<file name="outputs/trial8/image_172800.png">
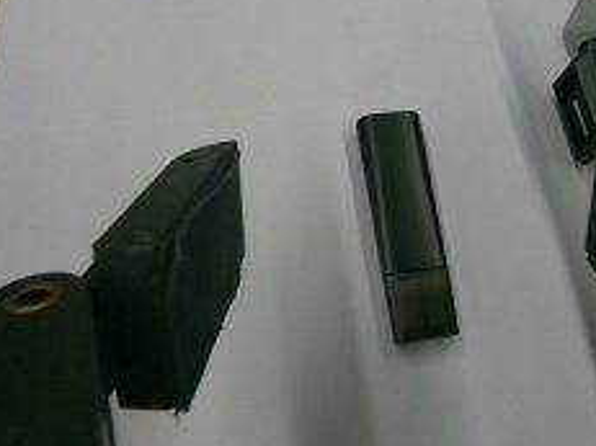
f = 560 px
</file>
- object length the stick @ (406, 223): 6.0 centimeters.
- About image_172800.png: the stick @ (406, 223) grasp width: 1.6 centimeters.
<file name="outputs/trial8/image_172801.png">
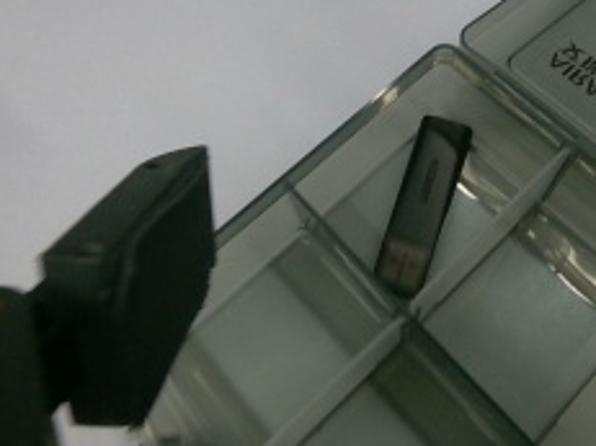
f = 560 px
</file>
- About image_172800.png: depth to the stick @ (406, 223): 14.4 centimeters.
